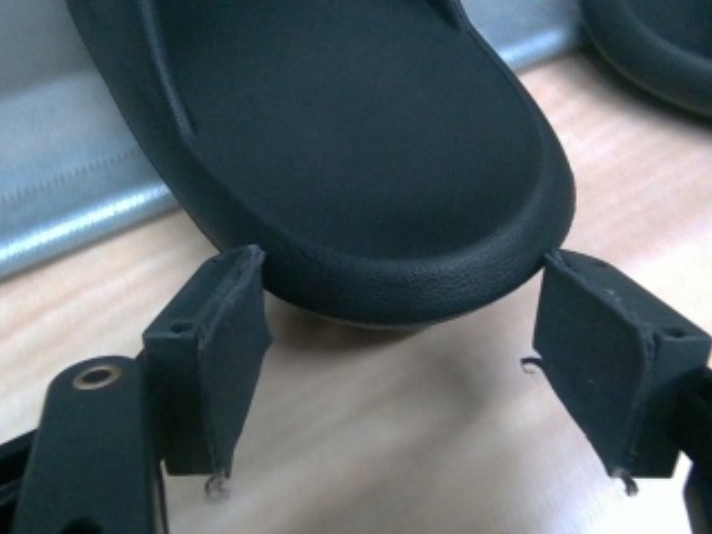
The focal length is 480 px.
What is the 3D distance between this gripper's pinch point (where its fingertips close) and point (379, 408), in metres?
0.03

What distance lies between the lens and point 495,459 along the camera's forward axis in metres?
0.11

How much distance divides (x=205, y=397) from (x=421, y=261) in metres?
0.04

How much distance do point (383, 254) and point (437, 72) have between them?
61 mm

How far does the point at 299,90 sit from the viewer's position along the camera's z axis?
0.11 meters

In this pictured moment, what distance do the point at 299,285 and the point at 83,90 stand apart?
141 millimetres

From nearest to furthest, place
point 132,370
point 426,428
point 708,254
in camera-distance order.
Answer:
point 132,370 < point 426,428 < point 708,254

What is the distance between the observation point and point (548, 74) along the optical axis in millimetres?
179

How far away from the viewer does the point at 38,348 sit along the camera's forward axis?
12.8cm

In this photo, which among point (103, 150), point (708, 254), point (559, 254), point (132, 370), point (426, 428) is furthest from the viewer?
point (103, 150)

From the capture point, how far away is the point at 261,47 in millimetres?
122

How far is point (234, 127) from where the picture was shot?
10.4 centimetres

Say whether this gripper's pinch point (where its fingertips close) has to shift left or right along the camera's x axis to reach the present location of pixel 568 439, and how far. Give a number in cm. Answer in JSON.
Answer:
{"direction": "right", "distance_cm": 3.9}

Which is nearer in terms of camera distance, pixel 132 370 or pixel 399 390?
pixel 132 370

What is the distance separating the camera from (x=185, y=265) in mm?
141

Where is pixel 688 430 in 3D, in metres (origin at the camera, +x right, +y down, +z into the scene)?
(0.045, 0.022, 0.065)

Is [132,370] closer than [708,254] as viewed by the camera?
Yes

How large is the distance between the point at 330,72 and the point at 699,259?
0.12m

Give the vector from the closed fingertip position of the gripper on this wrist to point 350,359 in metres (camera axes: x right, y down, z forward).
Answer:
(-0.012, 0.017, 0.012)

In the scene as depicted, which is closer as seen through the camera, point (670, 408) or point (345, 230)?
point (670, 408)

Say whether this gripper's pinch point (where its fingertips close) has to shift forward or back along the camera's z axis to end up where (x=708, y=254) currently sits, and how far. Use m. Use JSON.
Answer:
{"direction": "forward", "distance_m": 0.025}

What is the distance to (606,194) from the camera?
150 millimetres

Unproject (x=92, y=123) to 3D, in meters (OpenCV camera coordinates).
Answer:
(-0.092, -0.050, 0.166)

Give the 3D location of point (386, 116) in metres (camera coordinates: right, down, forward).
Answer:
(0.007, -0.035, 0.111)

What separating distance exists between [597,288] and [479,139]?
0.04 m

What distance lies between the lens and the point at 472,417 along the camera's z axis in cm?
11.6

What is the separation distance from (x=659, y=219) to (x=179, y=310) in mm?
141
